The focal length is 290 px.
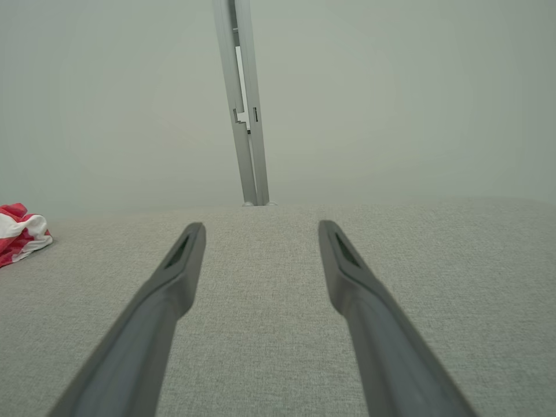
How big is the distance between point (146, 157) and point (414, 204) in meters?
0.702

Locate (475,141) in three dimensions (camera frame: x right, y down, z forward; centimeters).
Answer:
(46.7, -15.8, 71.2)

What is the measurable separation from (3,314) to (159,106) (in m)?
0.597

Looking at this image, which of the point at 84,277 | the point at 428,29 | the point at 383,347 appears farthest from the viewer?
the point at 428,29

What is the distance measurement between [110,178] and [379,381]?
0.963 metres

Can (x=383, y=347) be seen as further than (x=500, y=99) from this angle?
No

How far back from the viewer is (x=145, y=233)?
0.440 metres

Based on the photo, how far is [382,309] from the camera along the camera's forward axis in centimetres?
7.4

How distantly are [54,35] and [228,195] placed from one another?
2.047ft

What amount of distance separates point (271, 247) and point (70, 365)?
0.794 feet

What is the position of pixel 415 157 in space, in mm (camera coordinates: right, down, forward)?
(339, -125, 740)

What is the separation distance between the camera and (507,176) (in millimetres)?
742

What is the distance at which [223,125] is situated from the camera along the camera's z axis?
0.751 metres

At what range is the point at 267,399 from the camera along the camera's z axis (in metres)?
0.209

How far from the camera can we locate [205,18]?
64.5 centimetres

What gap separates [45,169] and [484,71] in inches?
48.31

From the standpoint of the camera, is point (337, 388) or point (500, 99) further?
point (500, 99)

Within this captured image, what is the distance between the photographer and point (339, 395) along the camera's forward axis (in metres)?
0.210

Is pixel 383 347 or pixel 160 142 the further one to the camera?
pixel 160 142

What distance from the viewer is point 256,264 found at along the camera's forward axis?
34.4 centimetres

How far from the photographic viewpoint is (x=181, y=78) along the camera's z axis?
707 mm

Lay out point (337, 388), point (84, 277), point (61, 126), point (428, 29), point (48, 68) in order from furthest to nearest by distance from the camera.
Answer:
point (61, 126) → point (48, 68) → point (428, 29) → point (84, 277) → point (337, 388)

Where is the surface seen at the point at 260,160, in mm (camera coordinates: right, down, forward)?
(-46, -129, 779)
